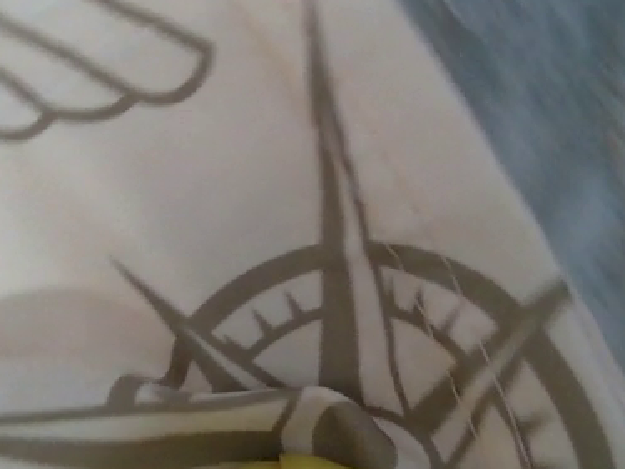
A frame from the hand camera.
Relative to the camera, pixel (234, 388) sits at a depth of 10 cm.
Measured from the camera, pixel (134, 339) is 10 cm away.
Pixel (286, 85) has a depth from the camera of 10 cm.
